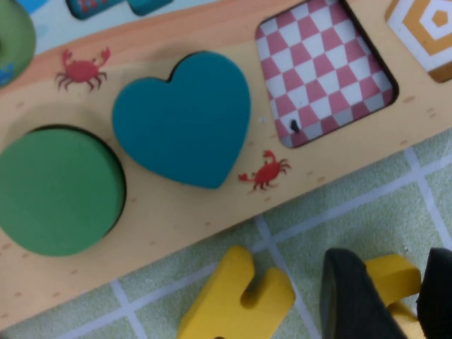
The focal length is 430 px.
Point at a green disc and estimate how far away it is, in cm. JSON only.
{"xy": [57, 191], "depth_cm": 11.0}
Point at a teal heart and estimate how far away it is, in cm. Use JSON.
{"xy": [184, 120], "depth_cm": 10.8}
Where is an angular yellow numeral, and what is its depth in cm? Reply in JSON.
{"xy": [236, 300], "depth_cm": 11.6}
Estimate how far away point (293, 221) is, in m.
0.125
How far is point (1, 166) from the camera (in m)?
0.109
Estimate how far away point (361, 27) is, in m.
0.113
